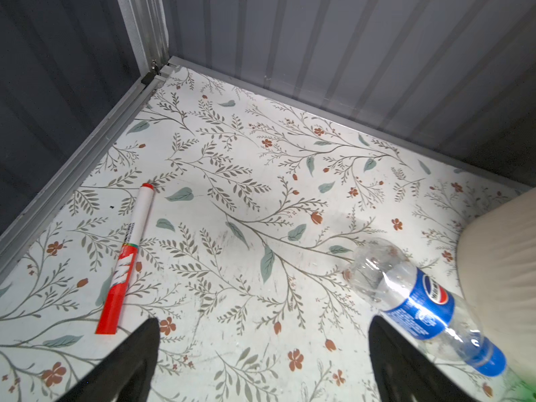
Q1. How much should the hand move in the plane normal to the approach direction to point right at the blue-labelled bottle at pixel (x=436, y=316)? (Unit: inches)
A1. right 6 inches, then down 4 inches

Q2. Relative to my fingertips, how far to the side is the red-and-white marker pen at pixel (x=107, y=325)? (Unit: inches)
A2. left 5 inches

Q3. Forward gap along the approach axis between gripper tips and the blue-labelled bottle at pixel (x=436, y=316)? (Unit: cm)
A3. 8 centimetres

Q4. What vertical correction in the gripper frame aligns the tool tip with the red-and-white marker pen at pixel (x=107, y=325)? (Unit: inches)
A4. down 4 inches

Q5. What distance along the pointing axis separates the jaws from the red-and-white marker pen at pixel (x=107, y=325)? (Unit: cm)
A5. 7 centimetres

